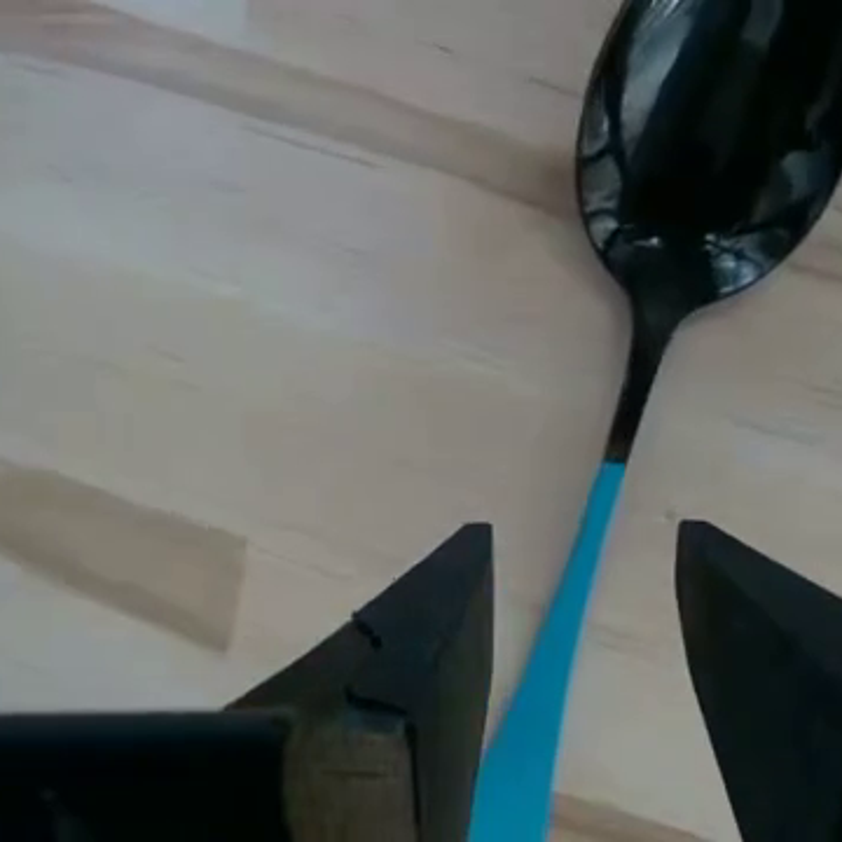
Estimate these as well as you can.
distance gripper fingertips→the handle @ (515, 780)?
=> I estimate 0.094 m.
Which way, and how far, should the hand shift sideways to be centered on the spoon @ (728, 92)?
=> 0.020 m to the right, approximately.
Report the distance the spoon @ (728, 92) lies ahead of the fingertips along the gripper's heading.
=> Around 0.026 m to go.
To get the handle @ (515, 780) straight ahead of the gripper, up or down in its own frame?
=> It's down.
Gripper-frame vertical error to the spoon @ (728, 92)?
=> Move 0.062 m up.
